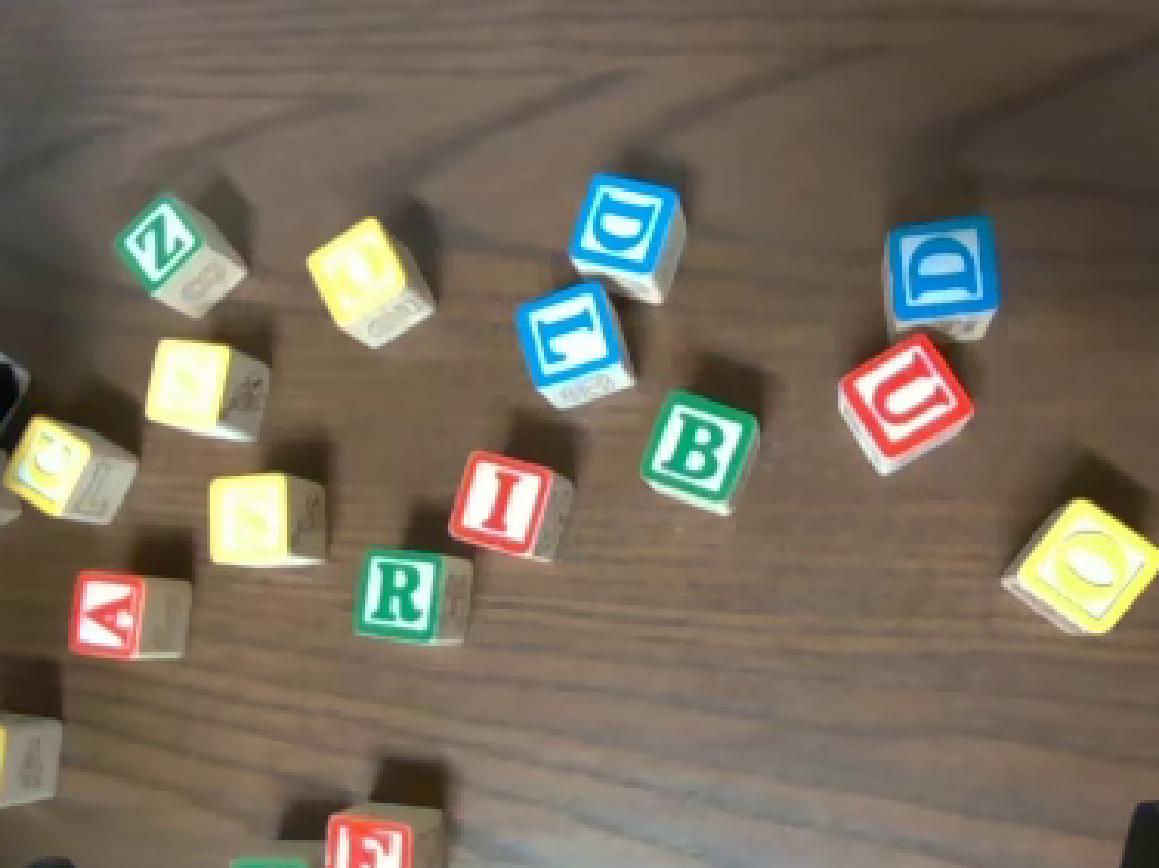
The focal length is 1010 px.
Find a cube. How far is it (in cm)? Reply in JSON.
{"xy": [1086, 569], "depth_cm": 28.8}
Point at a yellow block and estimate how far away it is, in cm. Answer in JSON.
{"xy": [356, 267], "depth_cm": 35.1}
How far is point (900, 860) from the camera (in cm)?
32.1
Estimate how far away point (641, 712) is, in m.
0.345
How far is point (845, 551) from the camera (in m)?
0.333
